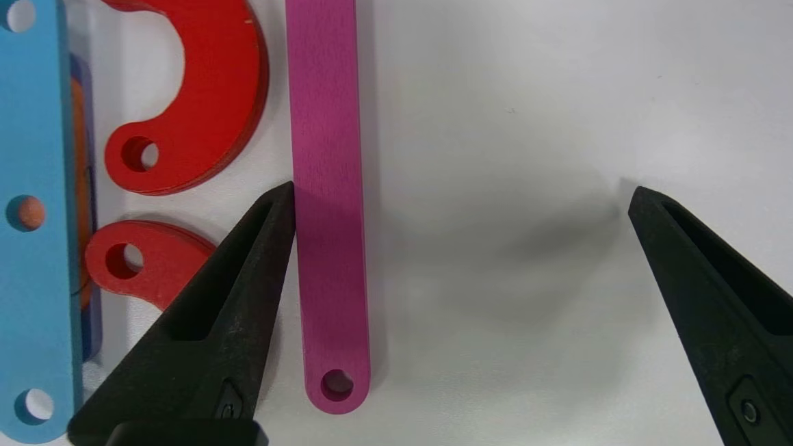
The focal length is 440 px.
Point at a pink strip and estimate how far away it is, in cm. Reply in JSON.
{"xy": [328, 181], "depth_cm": 11.0}
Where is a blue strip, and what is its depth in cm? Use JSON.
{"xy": [34, 210], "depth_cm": 11.4}
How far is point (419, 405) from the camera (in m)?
0.125
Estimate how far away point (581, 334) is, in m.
0.126
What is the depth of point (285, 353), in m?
0.123
